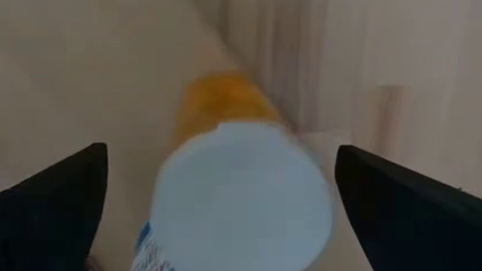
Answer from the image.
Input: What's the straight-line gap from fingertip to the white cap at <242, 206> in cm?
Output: Roughly 2.3 centimetres.
